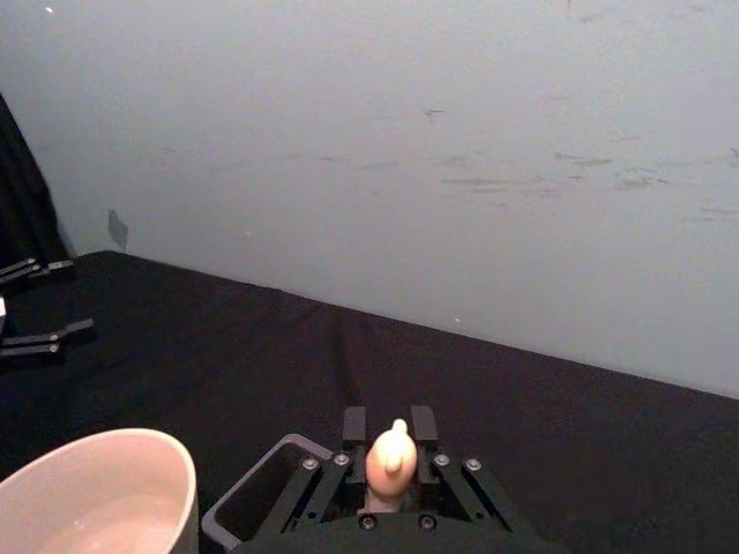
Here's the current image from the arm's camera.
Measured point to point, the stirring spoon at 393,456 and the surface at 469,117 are 30.9 cm apart.
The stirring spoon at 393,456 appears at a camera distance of 13.8 cm.
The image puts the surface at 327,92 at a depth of 43.4 cm.
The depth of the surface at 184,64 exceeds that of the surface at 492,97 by 16.2 cm.
